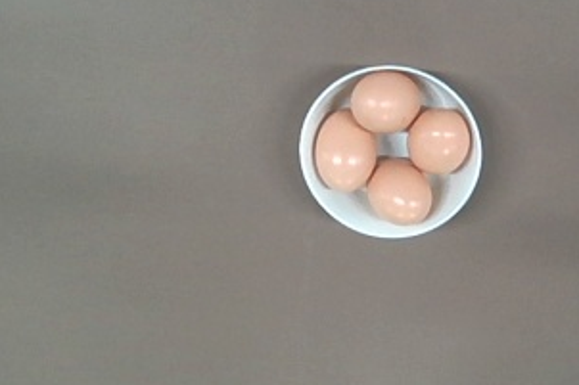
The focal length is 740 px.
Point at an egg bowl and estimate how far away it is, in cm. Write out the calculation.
Location: (349, 211)
Edges: (300, 152), (482, 152)
Apparent size = 482 - 300 = 182 px
Actual size ~ 12.1 cm
Depth = focal length * actual size / apparent size = 740 * 12.1 / 182 = 49.2 cm
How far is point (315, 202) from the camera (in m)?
0.550
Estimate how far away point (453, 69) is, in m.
0.507
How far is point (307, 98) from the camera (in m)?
0.522
